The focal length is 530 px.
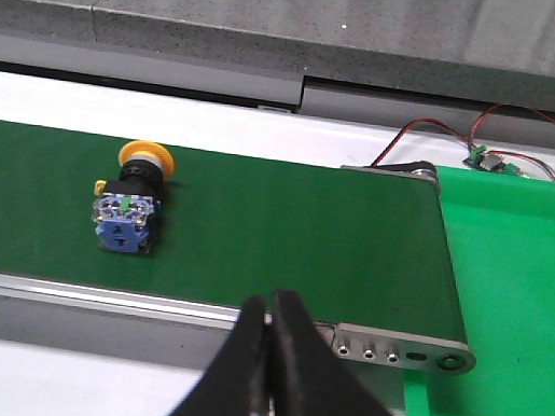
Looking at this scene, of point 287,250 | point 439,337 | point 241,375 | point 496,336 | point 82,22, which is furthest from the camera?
point 82,22

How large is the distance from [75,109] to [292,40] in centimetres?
23.1

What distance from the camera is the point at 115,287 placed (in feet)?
1.023

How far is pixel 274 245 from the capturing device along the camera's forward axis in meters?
0.348

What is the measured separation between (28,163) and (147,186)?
108 mm

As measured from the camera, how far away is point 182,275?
0.323 m

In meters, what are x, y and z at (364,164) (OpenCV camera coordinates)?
(0.085, -0.043, 0.515)

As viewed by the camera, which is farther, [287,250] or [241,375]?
[287,250]

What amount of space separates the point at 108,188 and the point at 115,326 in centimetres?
8.7

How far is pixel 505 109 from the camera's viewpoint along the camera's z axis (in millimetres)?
531

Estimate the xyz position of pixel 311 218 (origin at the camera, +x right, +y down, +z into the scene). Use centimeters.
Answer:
(2.4, 0.7, 36.8)

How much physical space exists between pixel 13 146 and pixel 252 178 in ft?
0.582

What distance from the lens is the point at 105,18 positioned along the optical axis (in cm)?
50.3

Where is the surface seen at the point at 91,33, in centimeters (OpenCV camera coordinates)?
(-18.3, -17.1, 51.6)

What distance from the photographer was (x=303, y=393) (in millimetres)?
76

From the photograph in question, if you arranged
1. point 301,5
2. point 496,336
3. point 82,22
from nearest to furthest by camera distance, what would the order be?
1. point 496,336
2. point 82,22
3. point 301,5

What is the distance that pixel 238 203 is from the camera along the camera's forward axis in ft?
1.218

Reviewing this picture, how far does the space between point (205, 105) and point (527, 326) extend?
0.364 metres

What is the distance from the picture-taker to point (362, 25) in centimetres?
53.1

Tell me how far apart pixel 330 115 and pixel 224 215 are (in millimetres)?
243

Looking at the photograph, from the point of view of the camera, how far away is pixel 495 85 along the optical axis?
501 mm

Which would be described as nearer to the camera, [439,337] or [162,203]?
[439,337]

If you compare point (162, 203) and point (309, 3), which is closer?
point (162, 203)
